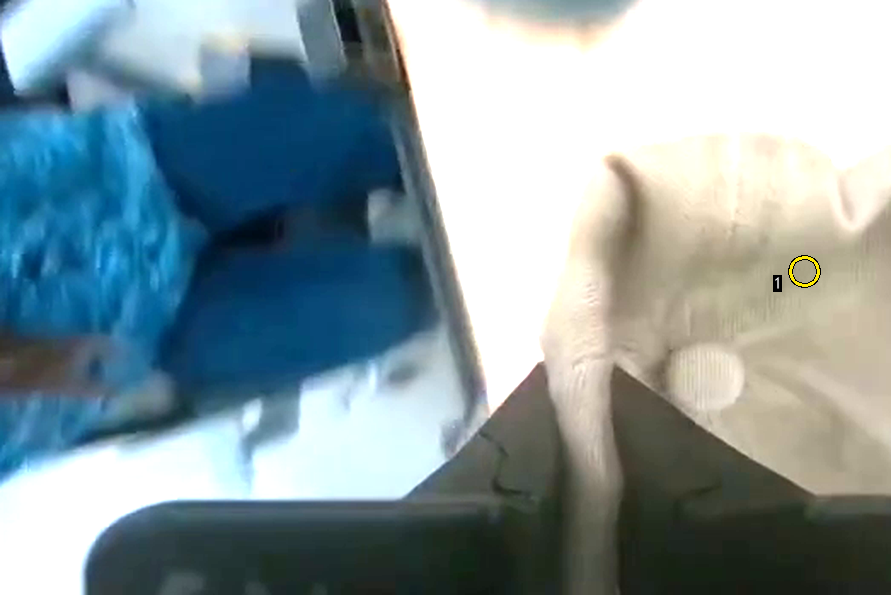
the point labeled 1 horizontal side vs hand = Right.
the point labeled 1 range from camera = 18.3 centimeters.
